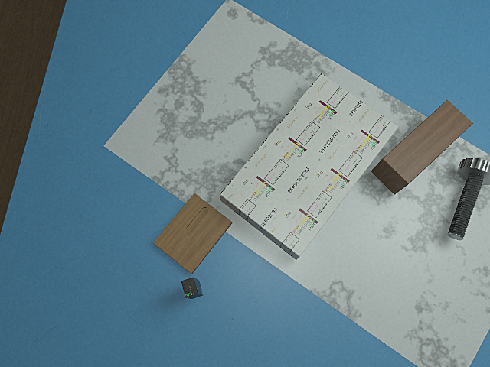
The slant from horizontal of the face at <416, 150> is 0 degrees.
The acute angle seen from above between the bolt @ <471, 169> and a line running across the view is 65 degrees.
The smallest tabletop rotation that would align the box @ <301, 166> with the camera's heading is 38 degrees.
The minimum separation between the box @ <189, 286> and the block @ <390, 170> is 11 in.
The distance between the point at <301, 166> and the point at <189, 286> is 8 in.
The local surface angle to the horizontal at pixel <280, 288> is 0 degrees.
